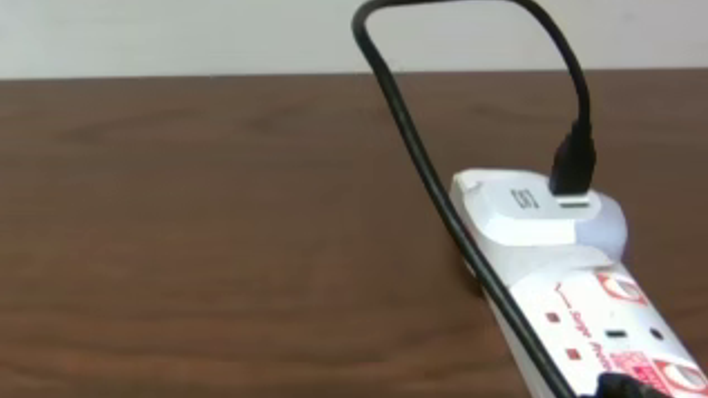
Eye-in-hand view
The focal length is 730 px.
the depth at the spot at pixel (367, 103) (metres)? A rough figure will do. ~0.57 metres
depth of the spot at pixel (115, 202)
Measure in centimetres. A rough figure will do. ~43 centimetres
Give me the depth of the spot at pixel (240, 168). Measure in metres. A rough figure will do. ~0.47 metres
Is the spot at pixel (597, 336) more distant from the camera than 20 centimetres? yep
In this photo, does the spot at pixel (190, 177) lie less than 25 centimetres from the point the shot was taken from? nope
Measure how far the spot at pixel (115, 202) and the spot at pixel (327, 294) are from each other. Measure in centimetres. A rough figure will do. ~15 centimetres
